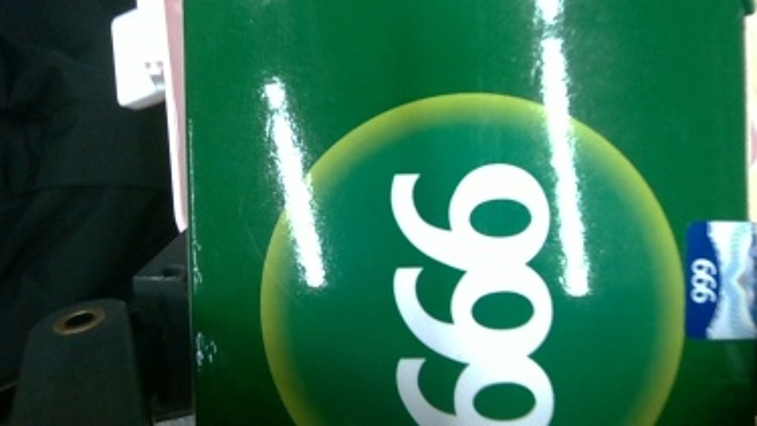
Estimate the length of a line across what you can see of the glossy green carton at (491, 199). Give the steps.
Physical size ≈ 8.2 cm
Edges: (190, 205), (745, 195)
Size in the image = √((745 - 190)² + (205 - 195)²) = 555 px
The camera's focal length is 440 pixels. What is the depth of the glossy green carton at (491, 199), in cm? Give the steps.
Distance from the camera = focal length · physical size / size in the image = 440 · 8.2 / 555 = 6.5 cm
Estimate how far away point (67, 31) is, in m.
0.318
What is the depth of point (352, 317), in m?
0.063
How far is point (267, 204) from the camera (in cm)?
6.4
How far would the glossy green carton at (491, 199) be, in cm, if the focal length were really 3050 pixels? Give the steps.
Distance from the camera = focal length · physical size / size in the image = 3050 · 8.2 / 555 = 45.1 cm
